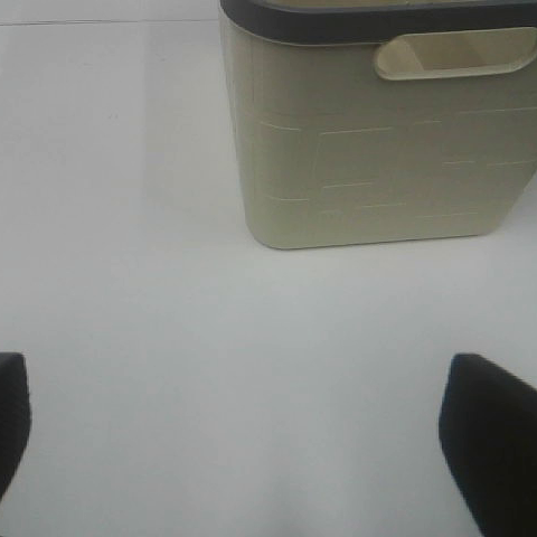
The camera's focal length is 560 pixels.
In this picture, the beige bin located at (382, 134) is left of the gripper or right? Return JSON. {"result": "right"}
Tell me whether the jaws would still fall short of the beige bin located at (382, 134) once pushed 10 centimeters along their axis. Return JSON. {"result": true}
